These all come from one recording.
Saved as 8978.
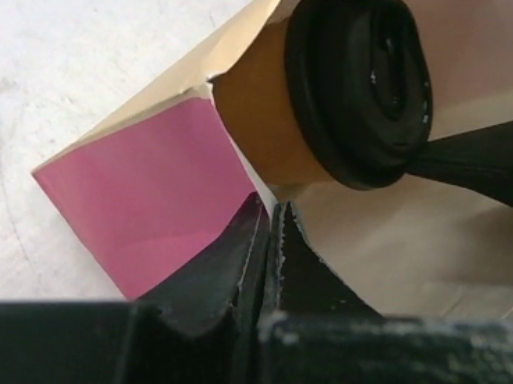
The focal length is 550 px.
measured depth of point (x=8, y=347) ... 34 millimetres.
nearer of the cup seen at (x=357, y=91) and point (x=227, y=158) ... Point (x=227, y=158).
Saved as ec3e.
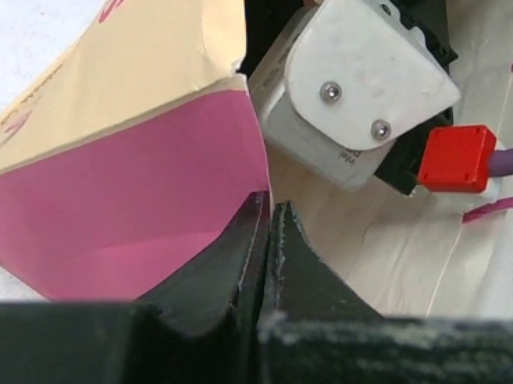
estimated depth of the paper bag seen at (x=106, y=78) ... 154 millimetres.
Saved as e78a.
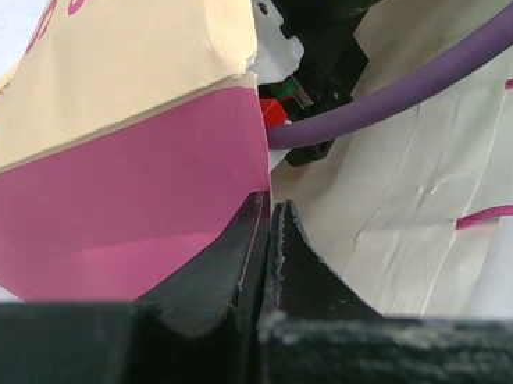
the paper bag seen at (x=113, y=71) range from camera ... 149 millimetres.
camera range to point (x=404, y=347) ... 32 millimetres.
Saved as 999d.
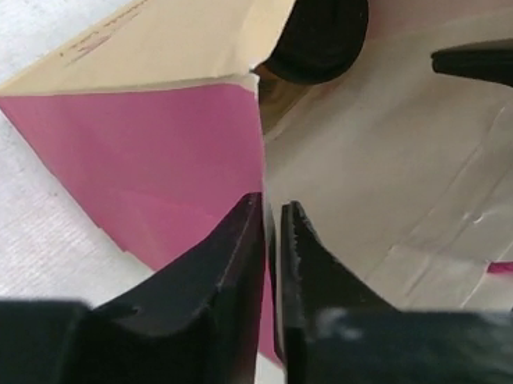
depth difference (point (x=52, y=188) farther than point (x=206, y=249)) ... 261 millimetres.
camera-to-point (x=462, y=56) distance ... 188 millimetres.
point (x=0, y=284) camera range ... 349 millimetres.
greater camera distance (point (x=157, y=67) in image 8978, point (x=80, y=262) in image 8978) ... Point (x=157, y=67) in image 8978.
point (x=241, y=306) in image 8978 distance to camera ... 79 millimetres.
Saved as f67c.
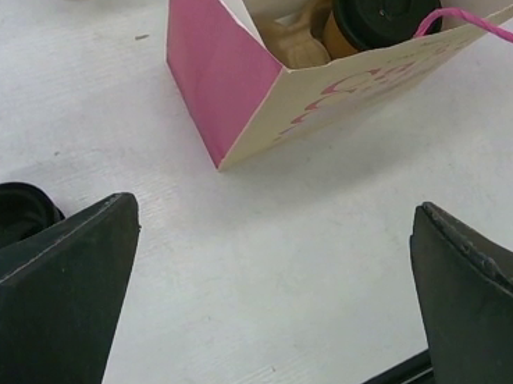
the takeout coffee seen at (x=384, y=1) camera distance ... 401 millimetres.
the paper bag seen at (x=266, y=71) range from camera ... 225 millimetres.
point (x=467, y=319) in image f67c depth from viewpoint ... 100 millimetres.
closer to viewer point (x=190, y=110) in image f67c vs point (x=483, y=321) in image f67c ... Point (x=483, y=321) in image f67c.
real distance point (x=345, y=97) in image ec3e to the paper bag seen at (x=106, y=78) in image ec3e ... 67 millimetres.
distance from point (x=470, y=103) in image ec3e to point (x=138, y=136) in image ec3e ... 149 millimetres.
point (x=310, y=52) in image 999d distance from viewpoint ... 298 millimetres.
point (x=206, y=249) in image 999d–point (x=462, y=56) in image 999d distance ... 131 millimetres.
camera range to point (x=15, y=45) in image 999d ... 375 millimetres.
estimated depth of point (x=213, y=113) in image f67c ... 375 millimetres.
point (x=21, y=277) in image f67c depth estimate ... 92 millimetres.
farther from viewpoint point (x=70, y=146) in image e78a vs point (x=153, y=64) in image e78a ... Point (x=70, y=146) in image e78a.
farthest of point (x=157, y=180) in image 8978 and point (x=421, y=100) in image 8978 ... Point (x=421, y=100) in image 8978.
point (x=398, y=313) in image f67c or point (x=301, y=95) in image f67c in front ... Point (x=301, y=95) in image f67c.
